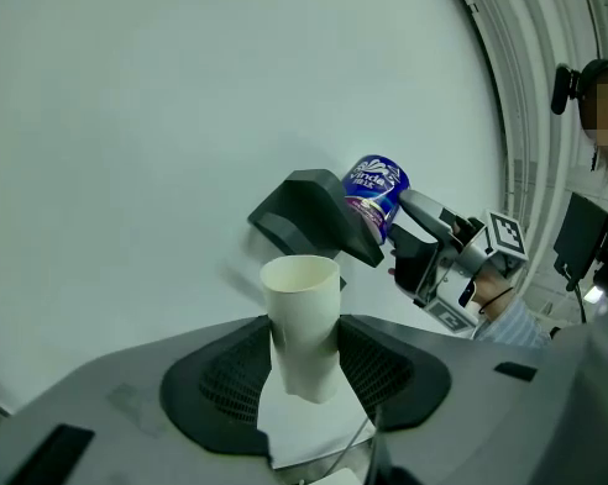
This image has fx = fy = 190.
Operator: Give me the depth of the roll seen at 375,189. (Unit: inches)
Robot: around 8.8 inches
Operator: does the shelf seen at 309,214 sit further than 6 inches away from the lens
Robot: yep
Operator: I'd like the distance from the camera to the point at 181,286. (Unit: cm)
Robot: around 22.8 centimeters
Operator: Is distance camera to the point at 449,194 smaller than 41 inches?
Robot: yep
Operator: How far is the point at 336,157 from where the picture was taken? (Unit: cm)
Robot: around 28.5 centimeters
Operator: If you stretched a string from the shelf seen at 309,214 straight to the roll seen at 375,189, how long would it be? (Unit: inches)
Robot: around 4.1 inches
